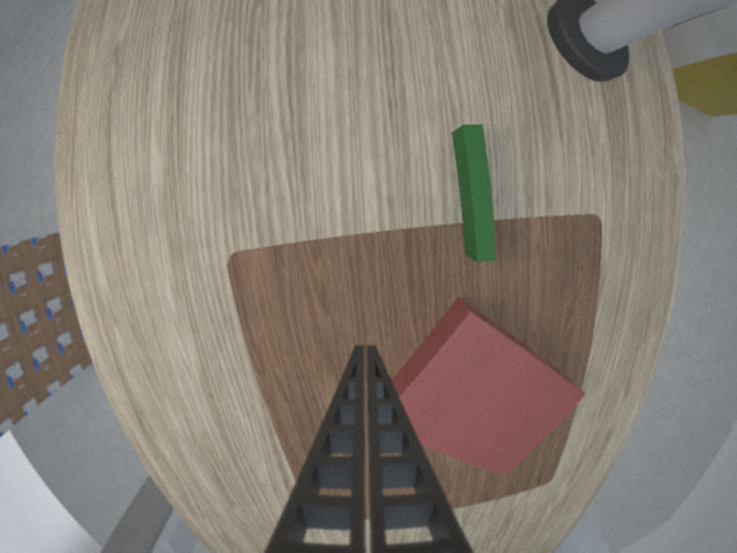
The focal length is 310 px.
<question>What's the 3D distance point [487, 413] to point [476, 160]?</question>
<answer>20 cm</answer>
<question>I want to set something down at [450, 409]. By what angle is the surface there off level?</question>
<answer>0 deg</answer>
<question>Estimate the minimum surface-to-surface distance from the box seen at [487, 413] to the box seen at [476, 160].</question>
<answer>3 cm</answer>
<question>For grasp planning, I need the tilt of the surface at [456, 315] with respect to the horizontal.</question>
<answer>90 deg</answer>
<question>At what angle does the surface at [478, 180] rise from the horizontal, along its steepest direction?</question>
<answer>0 deg</answer>
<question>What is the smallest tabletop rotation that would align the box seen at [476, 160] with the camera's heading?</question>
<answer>7 deg</answer>
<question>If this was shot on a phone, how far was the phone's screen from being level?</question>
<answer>15 deg</answer>
